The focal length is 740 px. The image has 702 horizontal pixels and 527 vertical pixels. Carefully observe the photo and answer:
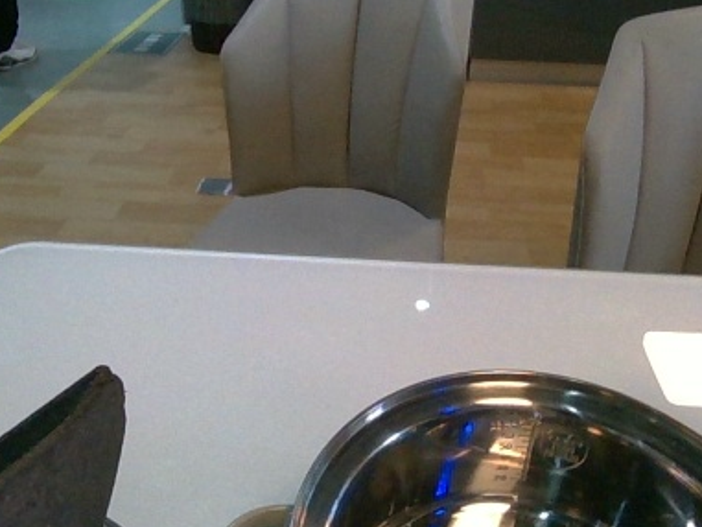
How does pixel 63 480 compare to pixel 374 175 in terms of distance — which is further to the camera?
pixel 374 175

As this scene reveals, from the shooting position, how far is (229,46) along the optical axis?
1.40 m

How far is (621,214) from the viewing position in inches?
44.55

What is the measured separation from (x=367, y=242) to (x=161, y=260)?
0.63 meters

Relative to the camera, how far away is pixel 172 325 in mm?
704

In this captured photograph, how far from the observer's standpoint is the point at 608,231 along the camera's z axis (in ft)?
3.71

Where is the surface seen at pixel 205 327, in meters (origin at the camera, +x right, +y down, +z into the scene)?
(-0.138, 0.060, 0.702)

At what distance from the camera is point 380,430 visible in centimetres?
39.0

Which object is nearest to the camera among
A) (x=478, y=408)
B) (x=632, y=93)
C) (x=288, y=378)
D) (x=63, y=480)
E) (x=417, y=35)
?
(x=63, y=480)

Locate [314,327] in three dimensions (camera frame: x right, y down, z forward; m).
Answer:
(-0.035, 0.060, 0.705)

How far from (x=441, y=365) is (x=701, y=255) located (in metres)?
0.77

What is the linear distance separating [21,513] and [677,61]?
3.942ft

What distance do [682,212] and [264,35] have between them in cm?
81.9

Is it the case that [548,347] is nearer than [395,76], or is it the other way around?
[548,347]

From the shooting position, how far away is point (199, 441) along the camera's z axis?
579mm

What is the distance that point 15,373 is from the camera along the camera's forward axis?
2.104 feet

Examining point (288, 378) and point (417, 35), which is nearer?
point (288, 378)

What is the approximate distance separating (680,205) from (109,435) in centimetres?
121.8

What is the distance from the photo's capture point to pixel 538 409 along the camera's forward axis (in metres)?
0.41

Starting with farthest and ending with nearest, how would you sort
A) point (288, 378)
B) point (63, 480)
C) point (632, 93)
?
point (632, 93), point (288, 378), point (63, 480)

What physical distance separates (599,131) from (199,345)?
0.70 metres

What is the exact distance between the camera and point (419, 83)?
138.7 cm

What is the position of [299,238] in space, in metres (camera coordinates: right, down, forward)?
(-0.097, -0.047, 1.389)
